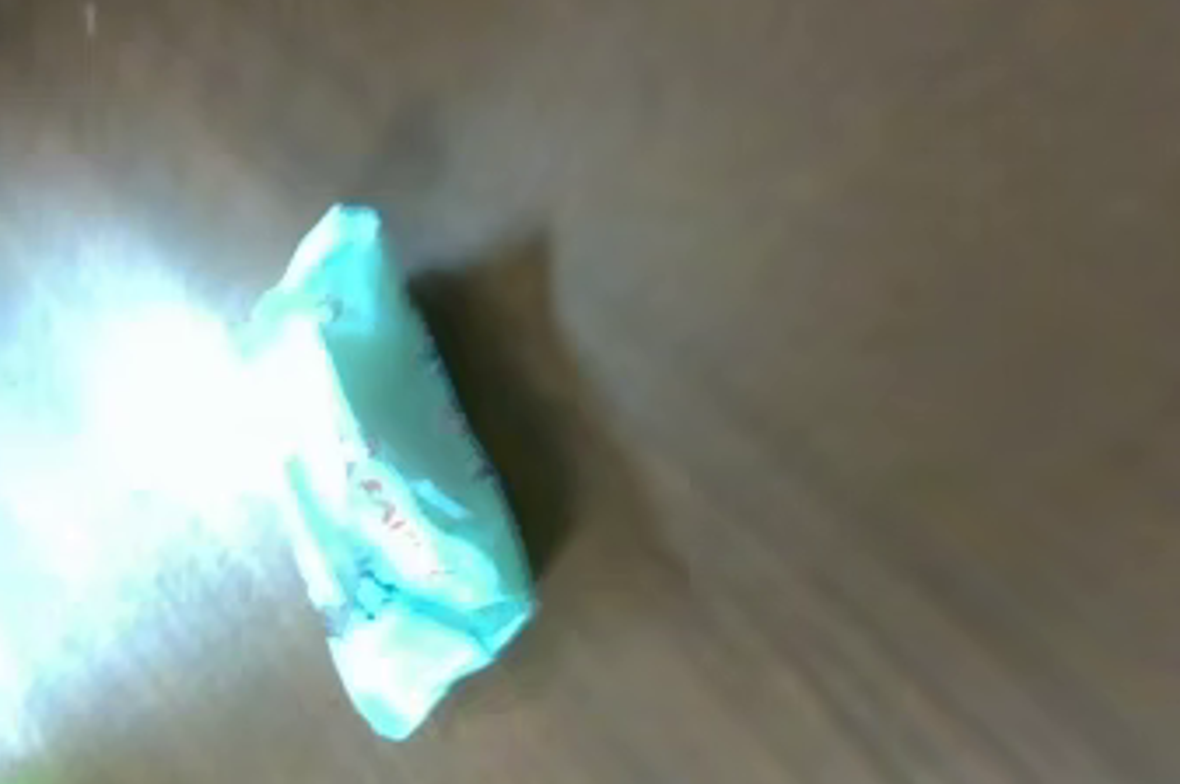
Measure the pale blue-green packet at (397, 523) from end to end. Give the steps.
True size ≈ 12.2 cm
Edge pixels: (296, 252), (457, 681)
Apparent size = √((457 − 296)² + (681 − 252)²) = 458 px
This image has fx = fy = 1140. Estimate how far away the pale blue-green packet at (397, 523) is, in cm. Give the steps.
Distance from the camera = focal length × true size / apparent size = 1140 × 12.2 / 458 = 30.4 cm
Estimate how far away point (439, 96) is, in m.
0.32
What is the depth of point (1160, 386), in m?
0.22
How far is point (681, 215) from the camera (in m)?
0.28
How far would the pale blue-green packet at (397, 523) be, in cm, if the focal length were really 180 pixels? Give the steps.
Distance from the camera = focal length × true size / apparent size = 180 × 12.2 / 458 = 4.8 cm
